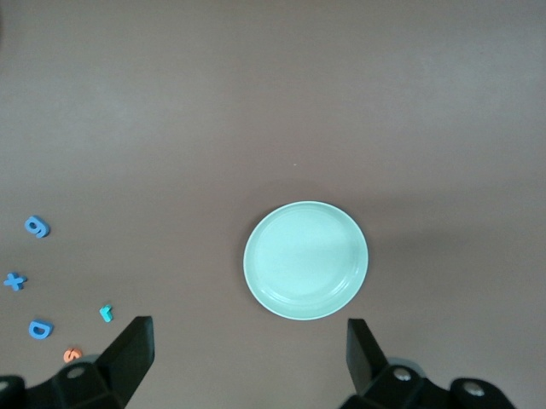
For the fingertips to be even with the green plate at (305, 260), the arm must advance 37.3 centimetres.
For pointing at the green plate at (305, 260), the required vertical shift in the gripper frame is down.
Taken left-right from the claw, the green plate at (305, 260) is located 6.5 centimetres to the right.
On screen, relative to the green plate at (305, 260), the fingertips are lower.
